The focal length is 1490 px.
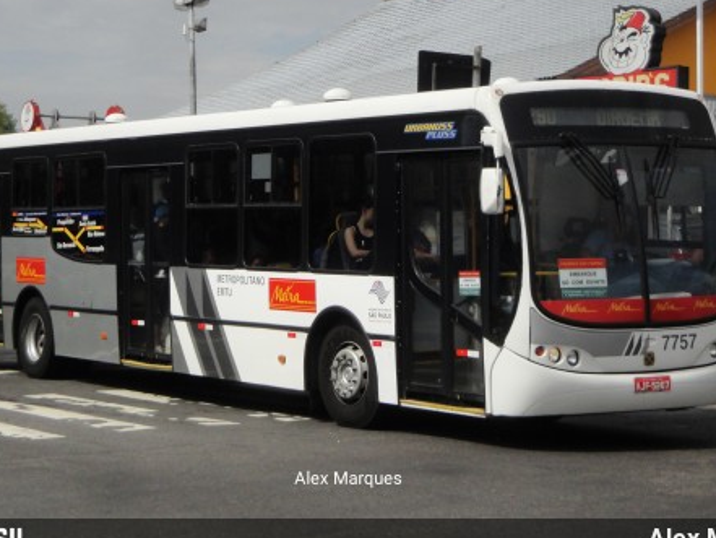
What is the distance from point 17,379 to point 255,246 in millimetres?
5297

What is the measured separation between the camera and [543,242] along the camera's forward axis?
12032 millimetres

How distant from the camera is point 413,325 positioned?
1304 centimetres

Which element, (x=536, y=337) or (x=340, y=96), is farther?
(x=340, y=96)

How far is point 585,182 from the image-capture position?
12.3m

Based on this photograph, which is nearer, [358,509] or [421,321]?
[358,509]

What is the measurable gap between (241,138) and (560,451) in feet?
16.0

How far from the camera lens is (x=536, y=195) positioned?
1211cm

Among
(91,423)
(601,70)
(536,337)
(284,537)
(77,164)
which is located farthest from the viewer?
(601,70)

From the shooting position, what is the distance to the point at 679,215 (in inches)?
498

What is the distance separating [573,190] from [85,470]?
450cm

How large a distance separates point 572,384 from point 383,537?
12.7 ft

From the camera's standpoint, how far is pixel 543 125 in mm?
12309

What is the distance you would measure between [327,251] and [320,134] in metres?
1.12

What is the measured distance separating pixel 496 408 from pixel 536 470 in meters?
1.04

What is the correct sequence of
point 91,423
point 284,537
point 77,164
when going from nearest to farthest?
point 284,537 < point 91,423 < point 77,164

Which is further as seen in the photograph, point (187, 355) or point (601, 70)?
point (601, 70)

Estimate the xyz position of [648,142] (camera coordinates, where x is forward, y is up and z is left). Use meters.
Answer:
(12.69, 1.07, -2.45)

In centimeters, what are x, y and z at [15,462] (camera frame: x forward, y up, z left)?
(1139, -149, 263)

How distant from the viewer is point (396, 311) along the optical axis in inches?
519

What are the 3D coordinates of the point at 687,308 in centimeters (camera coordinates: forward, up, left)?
(1248, -32, -273)

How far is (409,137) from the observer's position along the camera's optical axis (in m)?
13.1

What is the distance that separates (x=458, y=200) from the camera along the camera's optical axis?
12.7 metres
